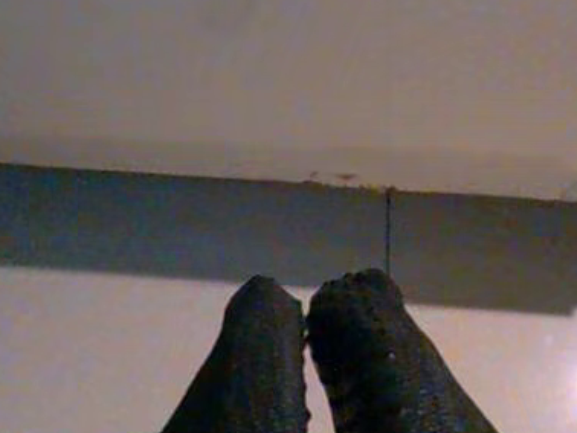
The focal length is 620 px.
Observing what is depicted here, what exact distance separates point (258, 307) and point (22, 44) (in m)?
0.462

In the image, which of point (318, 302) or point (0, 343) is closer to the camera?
point (318, 302)

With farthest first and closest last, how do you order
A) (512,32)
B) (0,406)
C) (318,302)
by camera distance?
(0,406) → (512,32) → (318,302)

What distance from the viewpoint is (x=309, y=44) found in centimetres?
45.8

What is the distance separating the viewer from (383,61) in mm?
474

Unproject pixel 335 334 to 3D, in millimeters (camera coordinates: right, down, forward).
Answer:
(6, 17, 85)

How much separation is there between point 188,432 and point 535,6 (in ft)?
1.369

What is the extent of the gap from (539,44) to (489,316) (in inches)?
12.65

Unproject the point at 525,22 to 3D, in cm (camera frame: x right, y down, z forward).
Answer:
(15.9, -13.0, 42.5)

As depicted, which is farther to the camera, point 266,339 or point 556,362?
point 556,362

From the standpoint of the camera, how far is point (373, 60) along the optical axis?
1.549ft

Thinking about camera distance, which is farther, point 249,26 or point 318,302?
point 249,26

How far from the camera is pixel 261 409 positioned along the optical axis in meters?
0.065

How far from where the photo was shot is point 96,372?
625 mm

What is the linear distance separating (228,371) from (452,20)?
15.91 inches

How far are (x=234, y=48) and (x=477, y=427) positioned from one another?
431 mm

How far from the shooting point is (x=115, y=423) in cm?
60.8

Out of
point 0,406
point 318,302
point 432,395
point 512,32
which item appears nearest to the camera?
point 432,395

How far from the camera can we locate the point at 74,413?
0.610 m

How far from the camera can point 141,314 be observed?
648 mm

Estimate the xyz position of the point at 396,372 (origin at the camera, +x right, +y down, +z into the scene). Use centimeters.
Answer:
(1.2, 1.8, 7.1)

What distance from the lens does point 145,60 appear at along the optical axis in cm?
48.5

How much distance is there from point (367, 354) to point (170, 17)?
40.6cm
